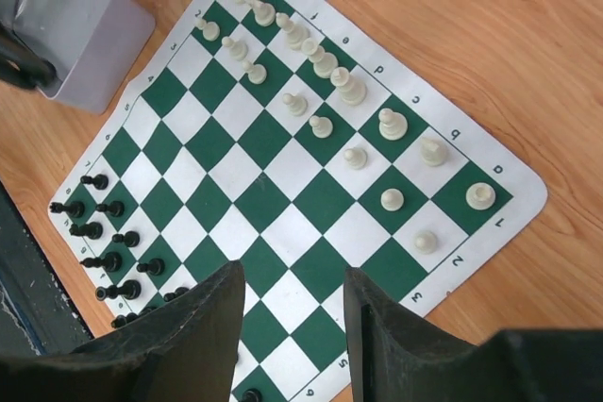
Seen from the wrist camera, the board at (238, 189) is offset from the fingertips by 5 centimeters to the left.
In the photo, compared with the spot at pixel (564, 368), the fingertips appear higher.
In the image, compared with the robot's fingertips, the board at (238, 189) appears higher.
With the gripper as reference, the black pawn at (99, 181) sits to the left.
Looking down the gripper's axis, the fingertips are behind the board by 16 centimeters.
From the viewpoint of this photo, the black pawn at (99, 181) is 39 centimeters away.
